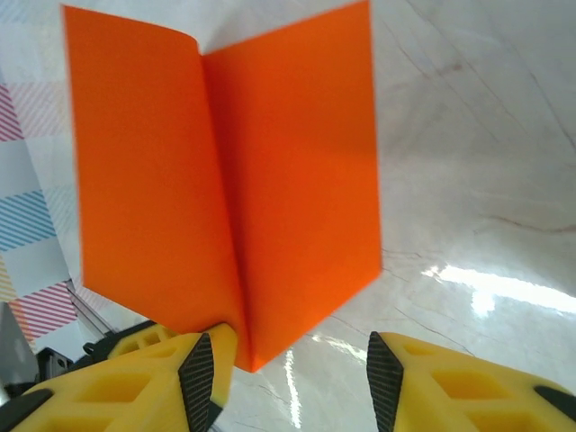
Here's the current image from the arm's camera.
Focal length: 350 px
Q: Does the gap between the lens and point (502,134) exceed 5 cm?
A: yes
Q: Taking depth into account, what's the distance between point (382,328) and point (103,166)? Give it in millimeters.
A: 129
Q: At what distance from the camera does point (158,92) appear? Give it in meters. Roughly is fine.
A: 0.14
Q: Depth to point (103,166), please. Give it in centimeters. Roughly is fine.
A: 13
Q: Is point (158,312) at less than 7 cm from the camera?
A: no
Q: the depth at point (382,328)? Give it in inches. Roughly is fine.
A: 6
